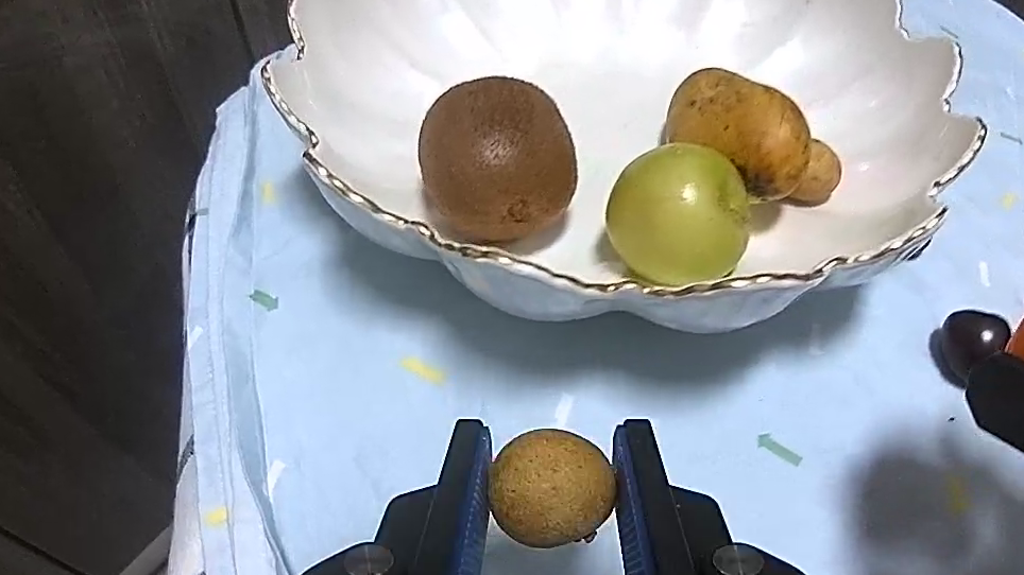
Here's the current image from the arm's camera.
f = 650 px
**Question:** Jaw opening for the brown kiwi at (496, 153)? I need it in inches. Answer in JSON.
**Answer:** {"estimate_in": 2.0}

**Question:** Looking at this photo, what's the depth of the brown kiwi at (496, 153)? I need it in inches. Answer in JSON.
**Answer:** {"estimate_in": 8.1}

**Question:** For this image, determine the depth of the white scalloped bowl. I need it in inches. Answer in JSON.
**Answer:** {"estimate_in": 13.3}

